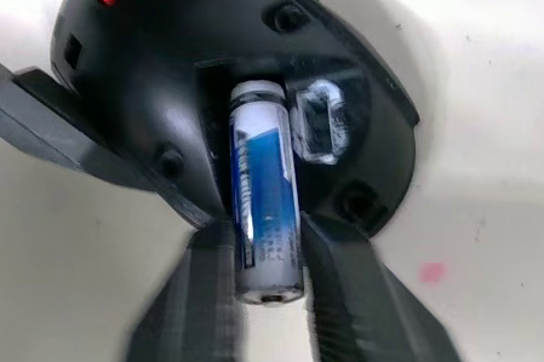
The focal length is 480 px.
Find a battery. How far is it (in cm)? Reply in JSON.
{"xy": [270, 274], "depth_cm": 9.3}
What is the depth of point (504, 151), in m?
0.119
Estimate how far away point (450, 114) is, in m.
0.124
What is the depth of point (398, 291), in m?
0.072
